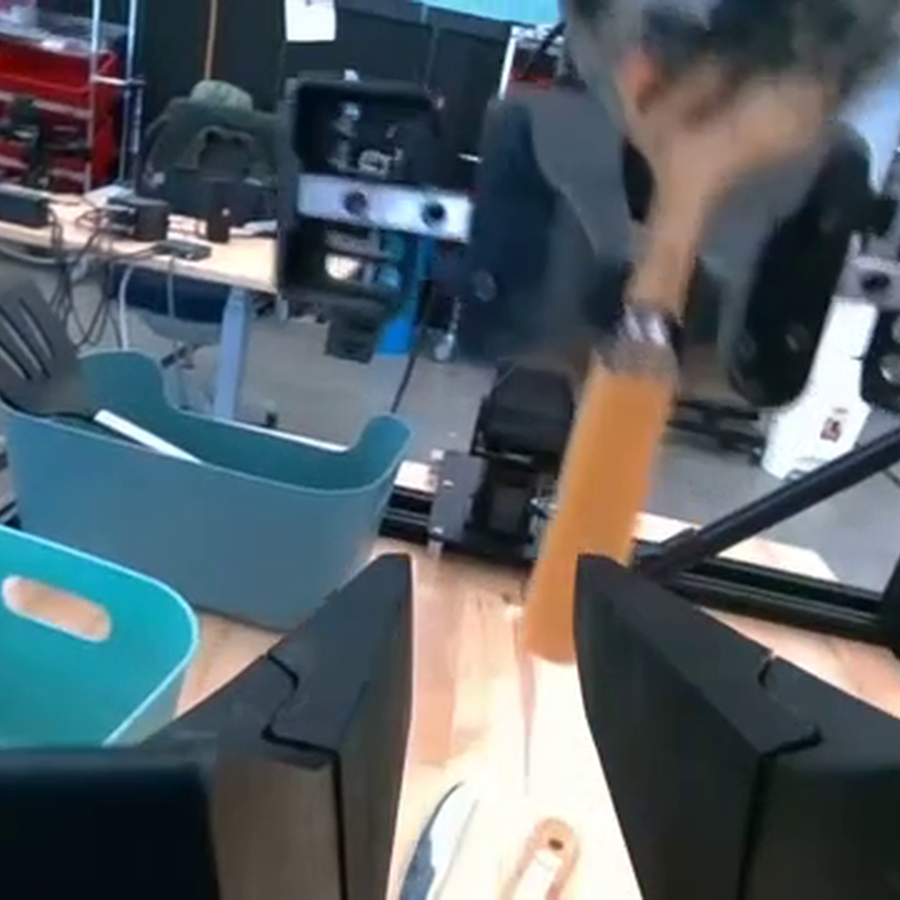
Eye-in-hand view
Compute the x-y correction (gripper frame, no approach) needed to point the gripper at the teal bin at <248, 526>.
0.123 meters to the left / 0.161 meters down
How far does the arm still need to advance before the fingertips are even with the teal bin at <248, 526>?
0.370 meters
